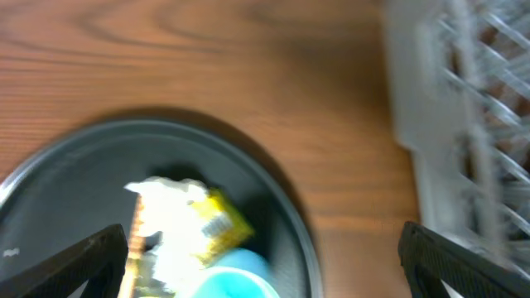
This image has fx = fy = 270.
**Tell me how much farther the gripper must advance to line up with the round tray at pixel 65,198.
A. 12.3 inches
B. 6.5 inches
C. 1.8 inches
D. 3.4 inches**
B

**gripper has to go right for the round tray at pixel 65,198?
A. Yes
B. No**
B

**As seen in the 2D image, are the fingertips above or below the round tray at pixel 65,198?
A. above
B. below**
B

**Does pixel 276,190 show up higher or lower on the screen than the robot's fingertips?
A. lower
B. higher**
B

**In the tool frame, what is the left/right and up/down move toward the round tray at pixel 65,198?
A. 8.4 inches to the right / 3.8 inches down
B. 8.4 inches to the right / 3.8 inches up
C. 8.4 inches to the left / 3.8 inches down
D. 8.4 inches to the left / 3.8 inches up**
C

